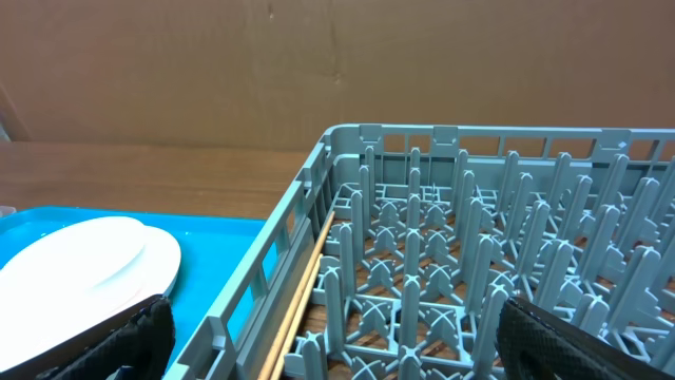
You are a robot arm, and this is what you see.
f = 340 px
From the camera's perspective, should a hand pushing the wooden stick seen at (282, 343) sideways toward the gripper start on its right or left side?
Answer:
Left
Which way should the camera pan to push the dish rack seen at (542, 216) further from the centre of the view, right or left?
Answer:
Left
